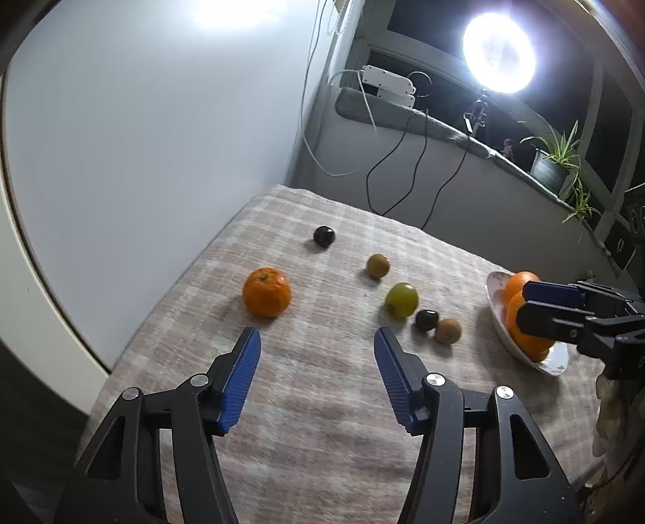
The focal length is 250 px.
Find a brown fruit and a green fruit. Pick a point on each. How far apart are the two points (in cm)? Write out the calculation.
Brown fruit: pixel (378, 265), depth ≈ 25.1 cm
Green fruit: pixel (401, 299), depth ≈ 21.3 cm
Difference across the image ≈ 3.4 cm
Depth difference = 25.1 - 21.3 = 3.8 cm
Straight-line distance = sqrt(difference across the image^2 + depth difference^2) = sqrt(3.4^2 + 3.8^2) = 5.1 cm
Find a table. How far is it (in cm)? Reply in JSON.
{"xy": [323, 403], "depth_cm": 14.2}
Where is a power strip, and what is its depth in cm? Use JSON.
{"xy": [389, 83], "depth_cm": 46.2}
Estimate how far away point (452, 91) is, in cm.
96.9
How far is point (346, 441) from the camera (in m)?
0.124
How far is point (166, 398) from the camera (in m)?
0.064
